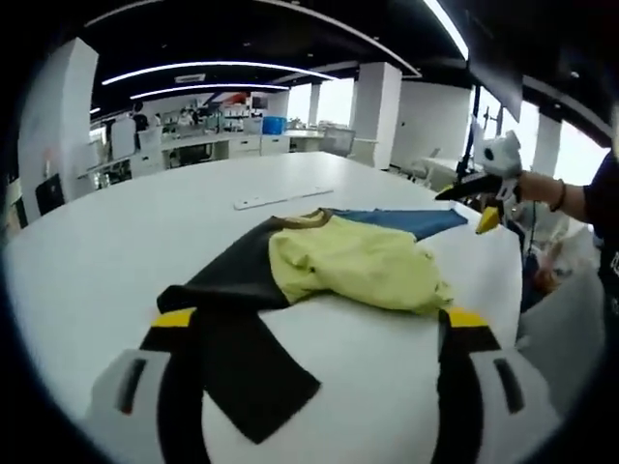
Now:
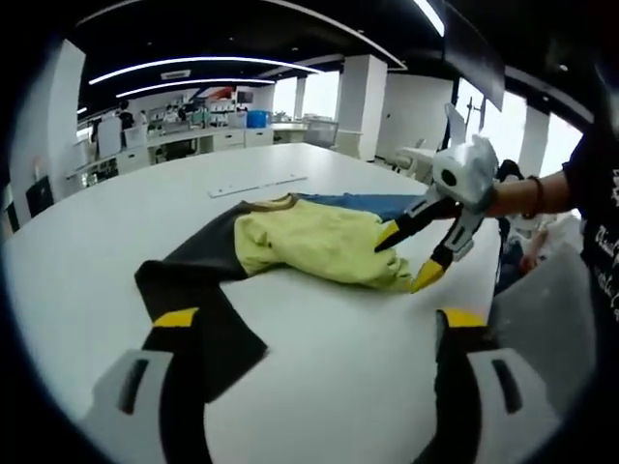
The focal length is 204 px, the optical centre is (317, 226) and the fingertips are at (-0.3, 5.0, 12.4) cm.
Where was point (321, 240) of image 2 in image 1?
[365, 264]
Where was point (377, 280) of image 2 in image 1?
[424, 307]
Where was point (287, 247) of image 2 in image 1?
[331, 272]
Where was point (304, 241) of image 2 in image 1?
[348, 265]
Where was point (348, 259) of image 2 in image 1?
[395, 285]
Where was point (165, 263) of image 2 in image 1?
[195, 289]
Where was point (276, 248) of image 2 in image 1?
[319, 273]
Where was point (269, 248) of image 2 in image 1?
[311, 273]
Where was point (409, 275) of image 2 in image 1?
[452, 300]
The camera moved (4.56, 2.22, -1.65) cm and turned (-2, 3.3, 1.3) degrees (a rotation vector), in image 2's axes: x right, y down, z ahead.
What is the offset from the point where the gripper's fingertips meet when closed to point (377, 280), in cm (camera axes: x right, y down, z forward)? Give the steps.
Same point in image 1: (424, 307)
Lens distortion: too large to triangulate
Depth ≈ 24.2 cm
Right of the camera ≈ 7.5 cm
Down from the camera ≈ 6.8 cm
From the fingertips = (right, down, depth) − fingertips = (7.5, 6.8, 24.2) − (-0.3, 5.0, 12.4) = (7.8, 1.8, 11.8) cm
Between the fingers? no
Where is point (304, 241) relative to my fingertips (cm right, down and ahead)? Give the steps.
Same point in image 1: (348, 265)
Lens distortion: small
With the camera's turn undone = (348, 265) rotated by (2, -3.3, -1.3) degrees = (337, 257)
Shift in x = 337 − 304 = 33 px
Pixels from centre = 337 − 317 = 20 px
Depth = (focal length × move right − pixels from centre × move ahead) ÷ shift = (204 × 4.56 − 20 × (-1.65)) ÷ 33 = (930.24 − (-33)) ÷ 33 = 963.24 ÷ 33 = 29.2 cm
Right of the camera = (x − centre x) × depth ÷ focal length = (304 − 317) × 29.2 ÷ 204 = -1.9 cm
Down from the camera = (y − centre y) × depth ÷ focal length = (241 − 226) × 29.2 ÷ 204 = 2.1 cm
From the fingertips = (right, down, depth) − fingertips = (-1.9, 2.1, 29.2) − (-0.3, 5.0, 12.4) = (-1.6, -2.9, 16.8) cm
Between the fingers? no
